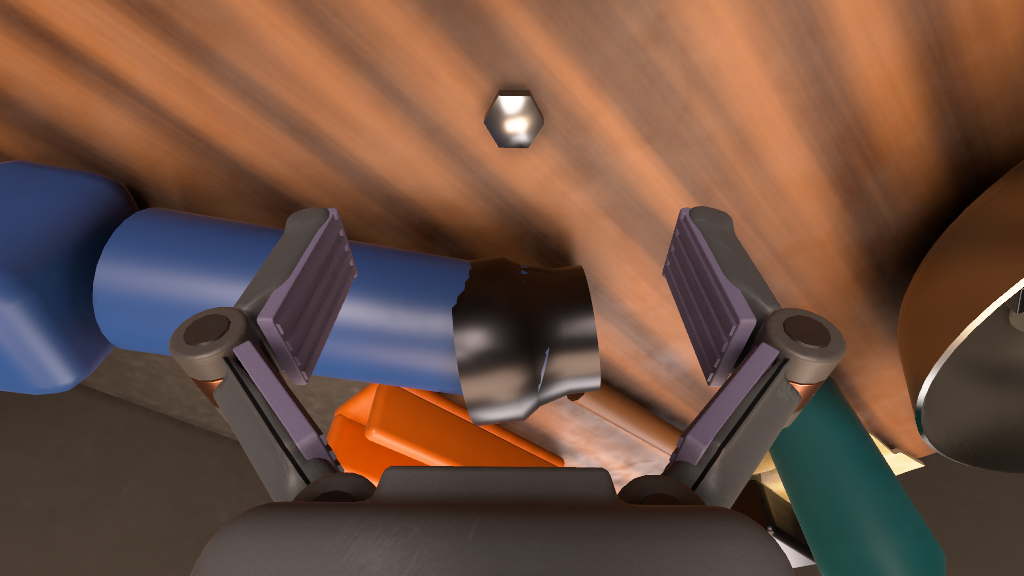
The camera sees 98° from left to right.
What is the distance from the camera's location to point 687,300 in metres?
0.121

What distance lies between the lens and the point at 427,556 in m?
0.050

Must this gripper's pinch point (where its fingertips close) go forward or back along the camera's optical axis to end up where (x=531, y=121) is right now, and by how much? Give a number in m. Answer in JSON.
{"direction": "forward", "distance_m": 0.082}

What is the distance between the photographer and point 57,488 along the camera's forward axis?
1.504m

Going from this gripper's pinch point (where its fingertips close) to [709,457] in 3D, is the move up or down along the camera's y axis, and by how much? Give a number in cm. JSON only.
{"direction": "down", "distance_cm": 4.3}

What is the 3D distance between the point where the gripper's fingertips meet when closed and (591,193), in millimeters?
137

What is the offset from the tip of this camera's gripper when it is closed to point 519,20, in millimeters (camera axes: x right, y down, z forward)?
(4, -104, 64)

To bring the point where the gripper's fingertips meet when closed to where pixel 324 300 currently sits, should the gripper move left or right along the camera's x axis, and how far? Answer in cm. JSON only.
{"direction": "left", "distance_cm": 4.9}

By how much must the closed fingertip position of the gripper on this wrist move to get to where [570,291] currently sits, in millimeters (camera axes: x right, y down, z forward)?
(33, 16, 109)

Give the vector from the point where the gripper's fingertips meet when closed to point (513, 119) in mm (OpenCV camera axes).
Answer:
(2, -66, 81)

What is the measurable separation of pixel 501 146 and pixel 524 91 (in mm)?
28

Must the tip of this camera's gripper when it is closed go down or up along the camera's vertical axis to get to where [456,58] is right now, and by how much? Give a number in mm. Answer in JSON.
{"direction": "up", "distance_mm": 93}

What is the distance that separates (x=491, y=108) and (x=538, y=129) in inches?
0.99

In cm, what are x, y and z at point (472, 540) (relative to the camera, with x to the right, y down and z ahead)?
(-0.4, 2.9, 5.1)

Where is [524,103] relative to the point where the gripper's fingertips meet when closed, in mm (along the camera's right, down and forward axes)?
(7, -73, 78)

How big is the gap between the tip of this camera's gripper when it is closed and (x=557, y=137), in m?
0.121

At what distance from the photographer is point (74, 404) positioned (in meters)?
1.645

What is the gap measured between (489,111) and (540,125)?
26 mm

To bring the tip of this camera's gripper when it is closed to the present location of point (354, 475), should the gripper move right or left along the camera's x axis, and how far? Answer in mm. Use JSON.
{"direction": "left", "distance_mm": 24}

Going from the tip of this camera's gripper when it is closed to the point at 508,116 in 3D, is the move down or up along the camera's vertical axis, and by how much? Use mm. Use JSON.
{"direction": "up", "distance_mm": 68}
